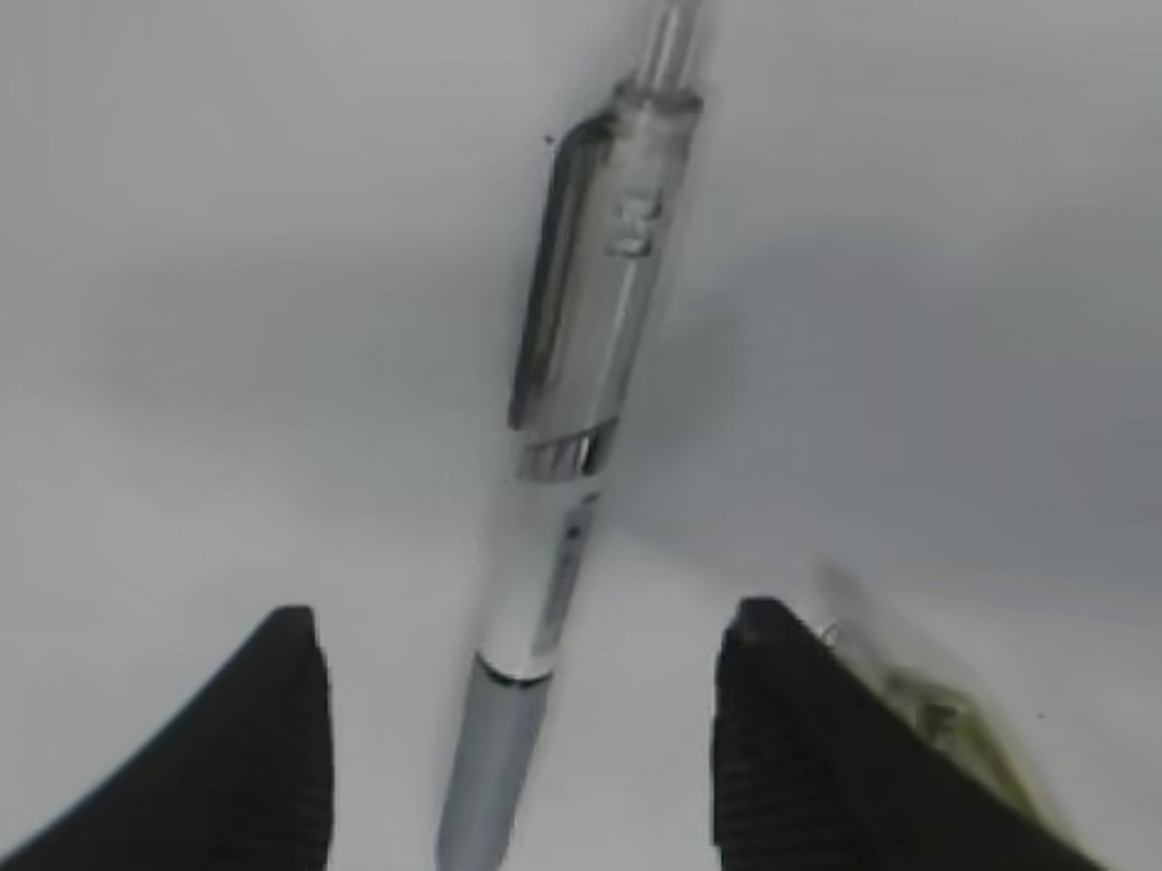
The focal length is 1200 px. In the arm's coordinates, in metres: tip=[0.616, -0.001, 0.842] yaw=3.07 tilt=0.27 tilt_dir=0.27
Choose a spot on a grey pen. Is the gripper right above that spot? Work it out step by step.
Grey pen: at (562, 493)
Spot straight below the gripper: (586, 439)
Gap right in the picture ≈ -0.002 m
Gap up in the picture ≈ -0.008 m
Picture right, in the arm's axes = (cos(yaw), sin(yaw)) = (cos(3.07), sin(3.07)) = (-0.997, 0.072)
Picture up, in the arm's axes = (-sin(yaw), cos(yaw)) = (-0.072, -0.997)
Move = gap right · picture right + gap up · picture up = -0.002 · (-0.997, 0.072) + (-0.008) · (-0.072, -0.997) = (0.003, 0.008) m
Goal = tip + move = (0.616, -0.001) + (0.003, 0.008) = (0.619, 0.007) m
Distance to move = √(0.003² + 0.008²) = 0.009 m
Lined up (within 0.02 m)? 0.009 < 0.02, so yes
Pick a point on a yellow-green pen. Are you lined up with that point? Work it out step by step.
Yellow-green pen: at (936, 712)
Spot straight below the gripper: (586, 439)
Gap right in the picture ≈ 0.050 m
Gap up in the picture ≈ -0.039 m
Picture right, in the arm's axes = (cos(yaw), sin(yaw)) = (cos(3.07), sin(3.07)) = (-0.997, 0.072)
Picture up, in the arm's axes = (-sin(yaw), cos(yaw)) = (-0.072, -0.997)
Move = gap right · picture right + gap up · picture up = 0.050 · (-0.997, 0.072) + (-0.039) · (-0.072, -0.997) = (-0.047, 0.042) m
Goal = tip + move = (0.616, -0.001) + (-0.047, 0.042) = (0.569, 0.041) m
Distance to move = √((-0.047)² + 0.042²) = 0.063 m
Lined up (within 0.02 m)? 0.063 ≥ 0.02, so no
